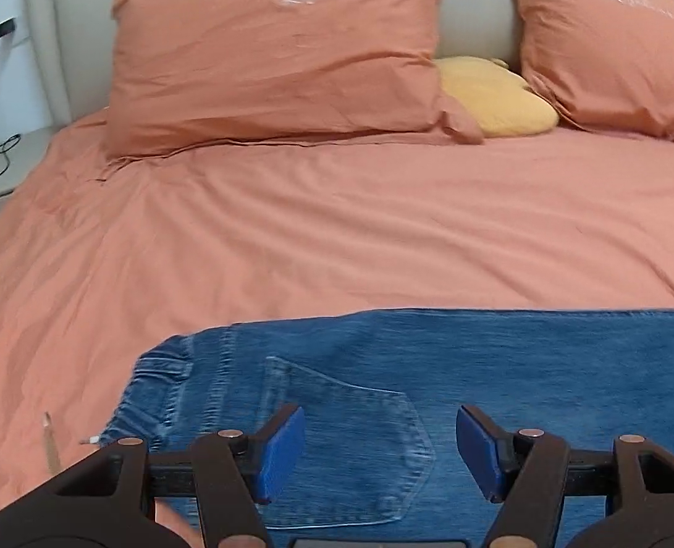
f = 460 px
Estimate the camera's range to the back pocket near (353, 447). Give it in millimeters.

313 mm

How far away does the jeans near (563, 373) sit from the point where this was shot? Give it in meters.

0.357 m

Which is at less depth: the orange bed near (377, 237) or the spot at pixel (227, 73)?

the orange bed near (377, 237)

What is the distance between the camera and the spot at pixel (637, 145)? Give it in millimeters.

675 mm

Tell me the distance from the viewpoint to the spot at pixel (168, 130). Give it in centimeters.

72.8 cm

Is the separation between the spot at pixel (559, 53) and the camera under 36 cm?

no

